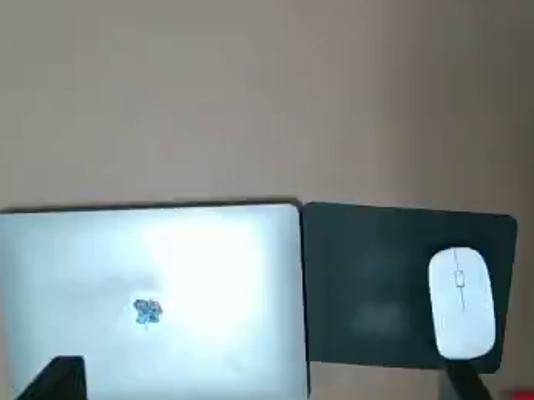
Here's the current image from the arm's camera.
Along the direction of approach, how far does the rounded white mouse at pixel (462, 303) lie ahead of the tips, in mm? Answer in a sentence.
Along where the gripper points, the separation between its tips and the rounded white mouse at pixel (462, 303) is 399 mm.
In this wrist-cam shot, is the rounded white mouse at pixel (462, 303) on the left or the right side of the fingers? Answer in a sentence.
The rounded white mouse at pixel (462, 303) is positioned to the gripper's right.
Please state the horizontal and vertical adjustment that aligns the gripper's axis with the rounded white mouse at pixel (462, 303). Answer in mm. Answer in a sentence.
The alignment correction needed for the rounded white mouse at pixel (462, 303) in the gripper's own frame is 155 mm right and 124 mm down.
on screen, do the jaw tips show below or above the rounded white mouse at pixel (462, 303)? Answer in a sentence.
The jaw tips appear below the rounded white mouse at pixel (462, 303) in the shot.
